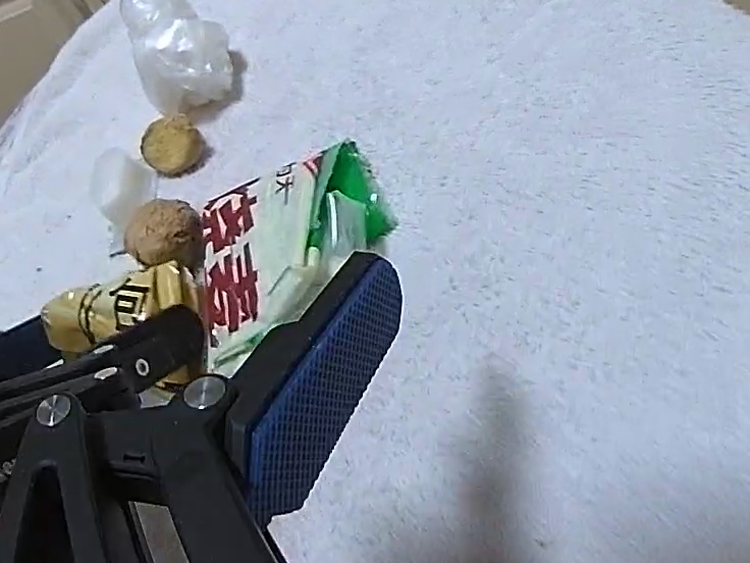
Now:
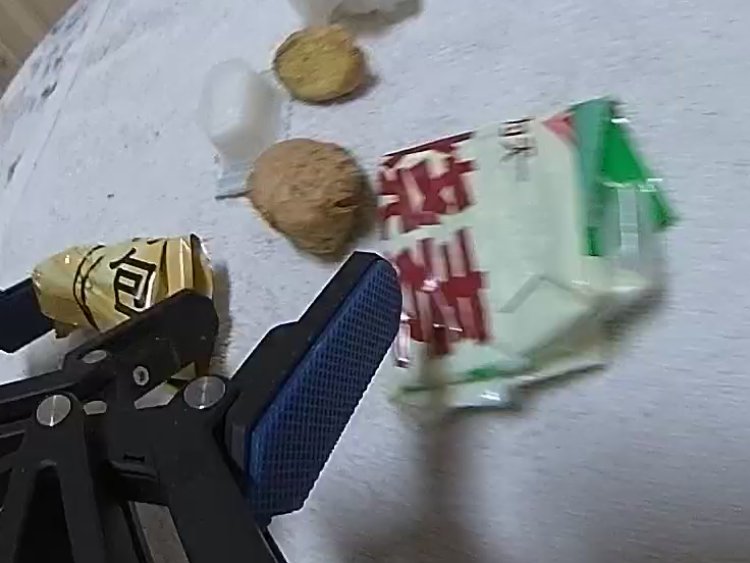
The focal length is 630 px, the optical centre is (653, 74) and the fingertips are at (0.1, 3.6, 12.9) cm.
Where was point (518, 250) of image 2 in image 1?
[277, 252]
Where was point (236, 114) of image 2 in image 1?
[116, 189]
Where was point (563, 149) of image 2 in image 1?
[309, 178]
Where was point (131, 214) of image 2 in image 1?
[55, 279]
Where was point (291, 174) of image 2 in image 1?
[146, 219]
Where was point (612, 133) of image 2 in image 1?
[343, 162]
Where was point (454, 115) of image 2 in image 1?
[258, 170]
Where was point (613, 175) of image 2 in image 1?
[342, 193]
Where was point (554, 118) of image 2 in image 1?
[310, 159]
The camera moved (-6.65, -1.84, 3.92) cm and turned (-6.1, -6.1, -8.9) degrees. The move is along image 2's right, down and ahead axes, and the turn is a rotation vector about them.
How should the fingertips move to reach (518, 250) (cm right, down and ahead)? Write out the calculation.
In image 1: (277, 252)
Lens distortion: too large to triangulate
Depth by eye ≈ 12.5 cm
Right of the camera ≈ -2.8 cm
Down from the camera ≈ 3.7 cm
Offset = (right, down, depth) − fingertips = (-2.8, 3.7, 12.5) − (0.1, 3.6, 12.9) = (-2.9, 0.1, -0.4) cm
Between the fingers? maybe
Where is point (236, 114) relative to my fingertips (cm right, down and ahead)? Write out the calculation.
In image 1: (116, 189)
Lens distortion: too large to triangulate
Depth by eye ≈ 15.9 cm
Right of the camera ≈ -12.5 cm
Down from the camera ≈ 1.2 cm
Offset = (right, down, depth) − fingertips = (-12.5, 1.2, 15.9) − (0.1, 3.6, 12.9) = (-12.6, -2.4, 3.0) cm
Between the fingers? no
